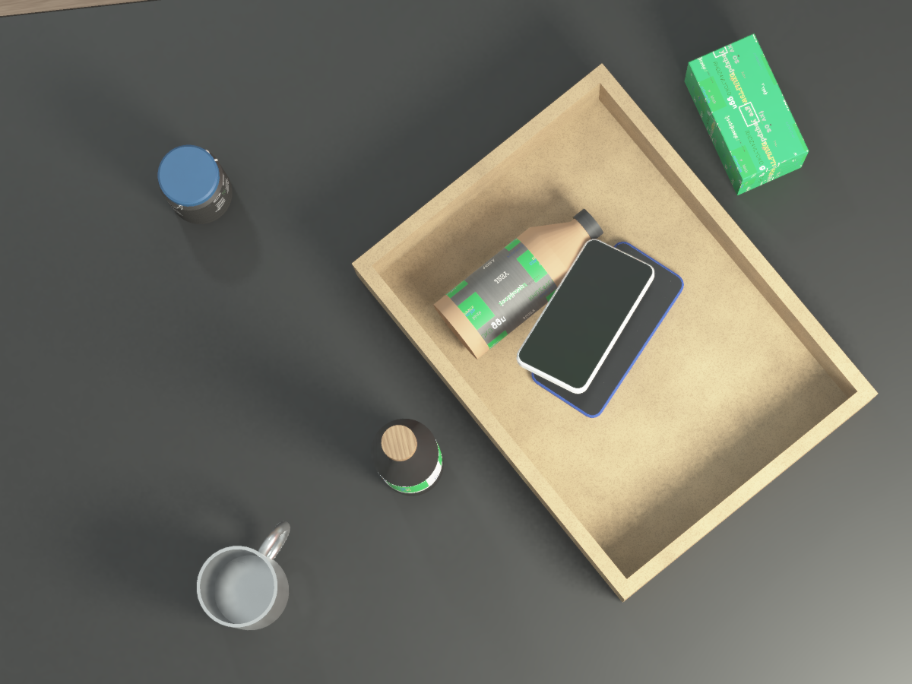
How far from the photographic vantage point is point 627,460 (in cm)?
261.5

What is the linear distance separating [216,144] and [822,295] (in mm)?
598

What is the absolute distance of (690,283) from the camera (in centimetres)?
263.4

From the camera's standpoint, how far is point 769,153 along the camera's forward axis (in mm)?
2567

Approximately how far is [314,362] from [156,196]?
0.223 m

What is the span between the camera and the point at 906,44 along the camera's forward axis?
2659mm

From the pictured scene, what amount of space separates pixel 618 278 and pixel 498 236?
0.136 metres

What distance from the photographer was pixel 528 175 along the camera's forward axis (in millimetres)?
2653

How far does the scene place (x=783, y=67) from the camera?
8.729ft

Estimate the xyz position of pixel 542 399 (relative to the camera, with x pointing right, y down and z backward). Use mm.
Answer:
(82, 54, -2625)

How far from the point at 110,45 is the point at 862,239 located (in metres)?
0.748

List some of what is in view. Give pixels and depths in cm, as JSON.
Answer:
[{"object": "mug", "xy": [245, 584], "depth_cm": 261.2}, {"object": "jar", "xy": [194, 184], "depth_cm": 256.2}]

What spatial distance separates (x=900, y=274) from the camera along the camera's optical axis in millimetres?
2631

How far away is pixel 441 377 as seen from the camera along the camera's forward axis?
102.16 inches

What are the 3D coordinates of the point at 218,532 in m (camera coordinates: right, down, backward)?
(-0.225, 0.180, -2.623)
